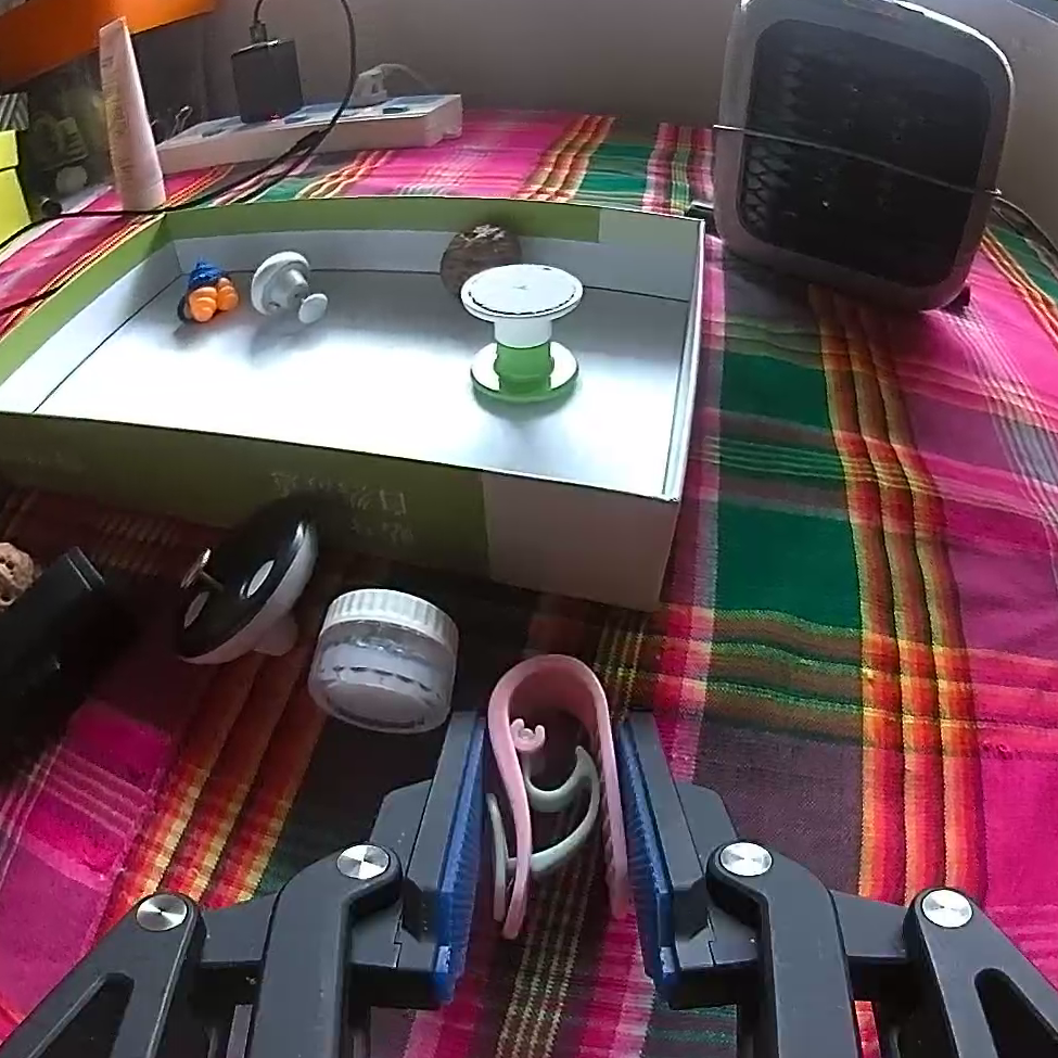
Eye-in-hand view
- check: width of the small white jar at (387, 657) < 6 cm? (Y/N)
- Y.
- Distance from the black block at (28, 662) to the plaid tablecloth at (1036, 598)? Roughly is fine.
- Somewhere around 25 cm.
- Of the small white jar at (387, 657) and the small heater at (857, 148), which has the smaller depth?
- The small white jar is closest.
